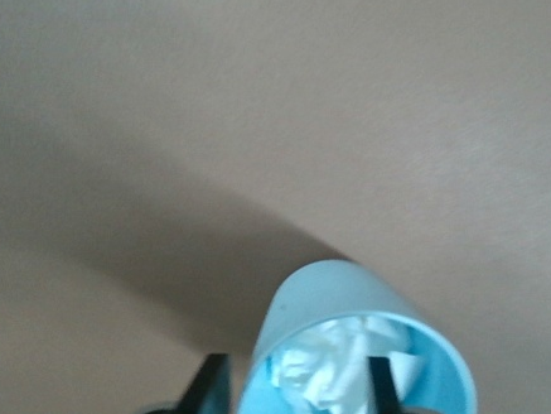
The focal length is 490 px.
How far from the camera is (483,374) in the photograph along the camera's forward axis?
0.766 feet

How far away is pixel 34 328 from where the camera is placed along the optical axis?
0.757 feet

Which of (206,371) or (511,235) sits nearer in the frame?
(206,371)

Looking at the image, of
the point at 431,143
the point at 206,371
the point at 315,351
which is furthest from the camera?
the point at 431,143

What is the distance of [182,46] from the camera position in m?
0.205

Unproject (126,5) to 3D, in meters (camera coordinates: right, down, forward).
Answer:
(-0.059, -0.080, 0.202)

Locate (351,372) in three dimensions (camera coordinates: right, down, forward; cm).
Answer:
(2.9, 6.4, 18.5)

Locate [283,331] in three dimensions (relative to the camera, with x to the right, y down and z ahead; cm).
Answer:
(0.3, 3.8, 15.0)

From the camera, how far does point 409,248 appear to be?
0.221 metres

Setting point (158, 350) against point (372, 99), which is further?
point (158, 350)

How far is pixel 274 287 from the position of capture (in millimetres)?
226

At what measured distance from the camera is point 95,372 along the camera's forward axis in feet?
0.770

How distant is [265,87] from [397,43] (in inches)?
2.32

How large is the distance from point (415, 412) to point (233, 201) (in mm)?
125

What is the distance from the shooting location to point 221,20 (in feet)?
0.666

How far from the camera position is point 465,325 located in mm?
228

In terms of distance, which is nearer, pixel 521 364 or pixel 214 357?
pixel 214 357

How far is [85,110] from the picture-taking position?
8.31 inches

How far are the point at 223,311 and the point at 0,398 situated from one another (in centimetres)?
11.1

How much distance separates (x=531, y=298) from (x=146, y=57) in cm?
20.7

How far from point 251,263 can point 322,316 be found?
81 mm

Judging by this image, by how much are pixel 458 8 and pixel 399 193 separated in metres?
0.083

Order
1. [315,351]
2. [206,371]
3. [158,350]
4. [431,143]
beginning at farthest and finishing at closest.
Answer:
[158,350], [431,143], [315,351], [206,371]
